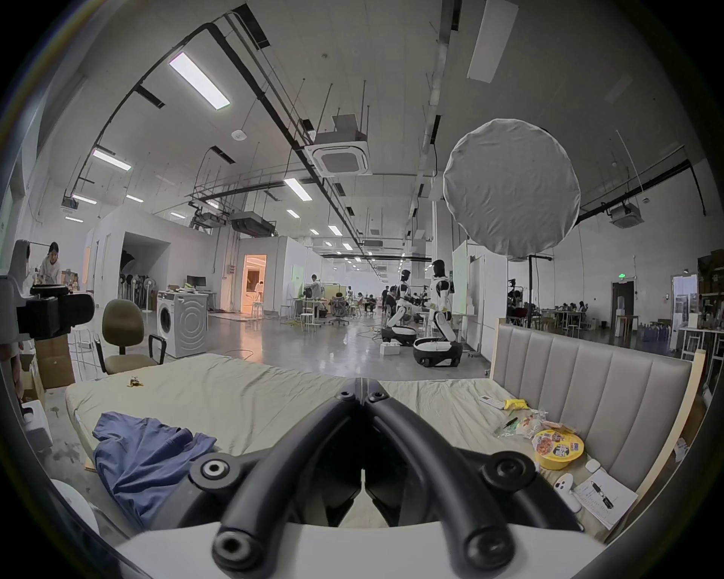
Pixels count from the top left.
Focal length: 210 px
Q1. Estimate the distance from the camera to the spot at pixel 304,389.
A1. 3.2 feet.

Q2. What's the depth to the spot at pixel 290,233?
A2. 25.8 feet.

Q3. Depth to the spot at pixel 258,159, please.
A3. 17.8 feet.

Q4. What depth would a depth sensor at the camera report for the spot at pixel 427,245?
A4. 24.3 feet.

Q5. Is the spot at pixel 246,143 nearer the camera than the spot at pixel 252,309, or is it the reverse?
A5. The spot at pixel 246,143.

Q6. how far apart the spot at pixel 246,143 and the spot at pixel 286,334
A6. 18.2 feet.

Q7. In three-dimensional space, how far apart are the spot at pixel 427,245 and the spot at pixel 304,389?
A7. 23.8 feet.

